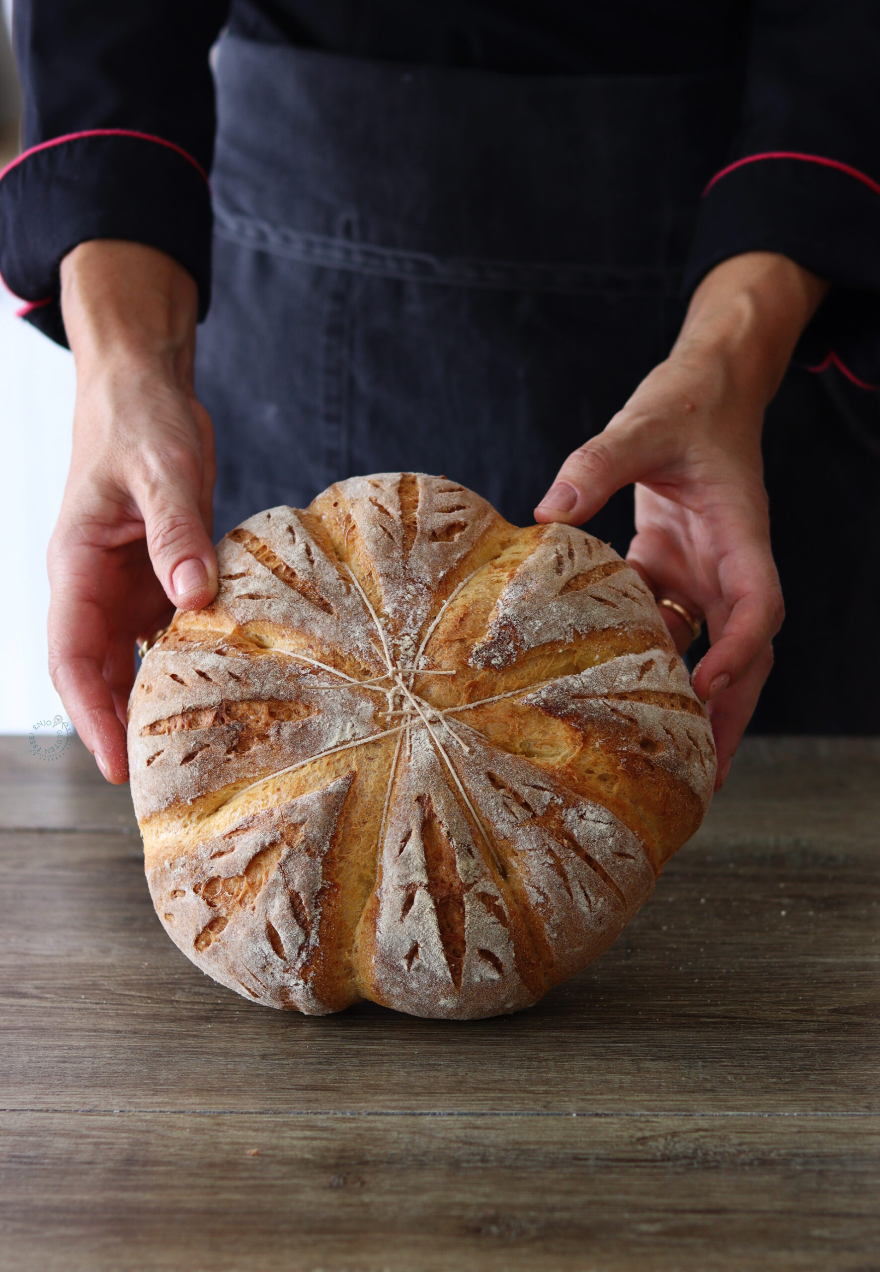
The distance from the spot at (823, 166) to the round bread loaf at (414, 753) is 16 in.
The camera's distance to the round bread loaf comes out to 25 in.
The spot at (367, 896) and the spot at (170, 427) are 9 in apart.
Between the spot at (367, 896) and the spot at (406, 184), the lens is nearest to the spot at (367, 896).
Seen from the camera, the spot at (170, 427) lies at a depth of 29 in.
